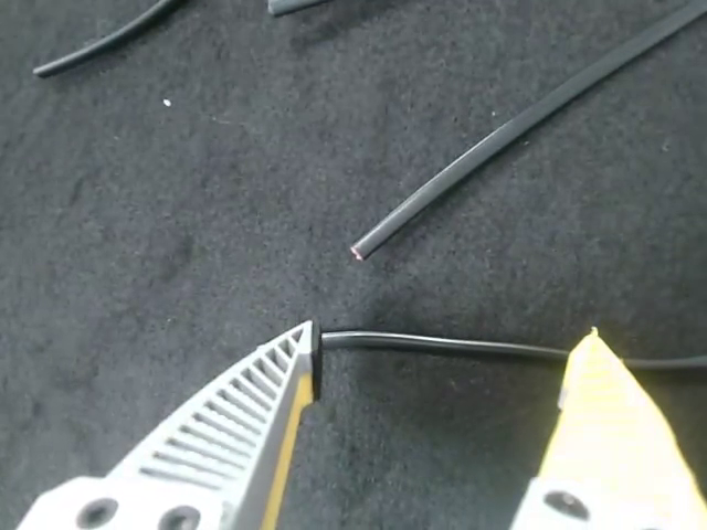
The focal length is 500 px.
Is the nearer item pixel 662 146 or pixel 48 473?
pixel 662 146

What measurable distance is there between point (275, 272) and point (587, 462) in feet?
0.294

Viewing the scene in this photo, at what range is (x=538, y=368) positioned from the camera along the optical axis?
0.126 metres

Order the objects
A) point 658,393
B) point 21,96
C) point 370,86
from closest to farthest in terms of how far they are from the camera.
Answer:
point 658,393
point 370,86
point 21,96

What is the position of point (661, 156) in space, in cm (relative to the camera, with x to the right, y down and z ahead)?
(7.8, -2.5, 12.3)

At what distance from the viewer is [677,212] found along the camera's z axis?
12.2 centimetres

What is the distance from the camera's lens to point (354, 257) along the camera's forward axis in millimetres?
138

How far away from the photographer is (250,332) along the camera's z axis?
142mm

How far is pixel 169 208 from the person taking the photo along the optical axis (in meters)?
0.151

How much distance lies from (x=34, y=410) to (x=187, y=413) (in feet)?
0.306

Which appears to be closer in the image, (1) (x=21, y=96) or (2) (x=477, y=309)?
(2) (x=477, y=309)

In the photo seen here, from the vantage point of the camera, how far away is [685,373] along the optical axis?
11.9 cm

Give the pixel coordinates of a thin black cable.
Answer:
(441, 343)

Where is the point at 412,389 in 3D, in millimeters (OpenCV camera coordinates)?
(19, 34, 132)

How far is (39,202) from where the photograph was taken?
0.527 ft

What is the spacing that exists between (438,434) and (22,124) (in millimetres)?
160

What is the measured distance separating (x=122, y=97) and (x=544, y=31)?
4.88 inches

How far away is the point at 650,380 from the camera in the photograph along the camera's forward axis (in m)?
0.121
